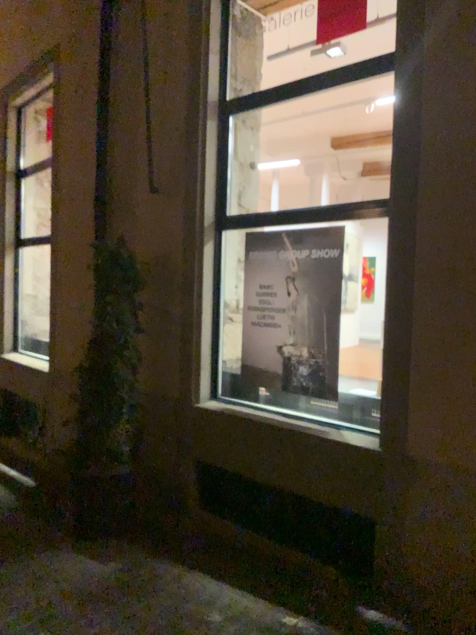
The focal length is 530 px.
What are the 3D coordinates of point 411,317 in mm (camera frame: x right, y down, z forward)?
(922, 37, 2818)

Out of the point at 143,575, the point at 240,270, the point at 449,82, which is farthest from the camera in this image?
the point at 240,270

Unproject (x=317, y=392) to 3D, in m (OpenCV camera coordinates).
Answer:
(0.53, 0.54, 3.52)

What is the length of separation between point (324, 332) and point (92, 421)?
1.83m

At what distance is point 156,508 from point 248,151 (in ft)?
9.63

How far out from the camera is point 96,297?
4078 mm

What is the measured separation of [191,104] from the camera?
159 inches

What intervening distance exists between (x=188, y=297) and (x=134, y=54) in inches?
86.3

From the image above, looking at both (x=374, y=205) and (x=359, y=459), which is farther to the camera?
(x=374, y=205)

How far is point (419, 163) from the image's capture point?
279 cm

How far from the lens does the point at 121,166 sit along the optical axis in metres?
4.61

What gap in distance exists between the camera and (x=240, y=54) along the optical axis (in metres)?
4.36

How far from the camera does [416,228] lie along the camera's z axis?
9.16 ft

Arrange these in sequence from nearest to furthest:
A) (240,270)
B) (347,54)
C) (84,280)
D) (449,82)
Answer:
(449,82), (347,54), (240,270), (84,280)

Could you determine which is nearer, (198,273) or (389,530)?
(389,530)

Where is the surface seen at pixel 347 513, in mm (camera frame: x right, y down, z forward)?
(672, 1238, 3256)

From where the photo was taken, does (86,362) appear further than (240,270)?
No

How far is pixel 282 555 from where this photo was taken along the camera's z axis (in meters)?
3.39

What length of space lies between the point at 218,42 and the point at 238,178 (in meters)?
1.01

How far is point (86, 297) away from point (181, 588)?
2.66m

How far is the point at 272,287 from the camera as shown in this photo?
3775 mm

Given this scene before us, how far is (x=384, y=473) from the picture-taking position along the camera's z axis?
293 cm

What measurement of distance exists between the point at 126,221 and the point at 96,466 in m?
2.00
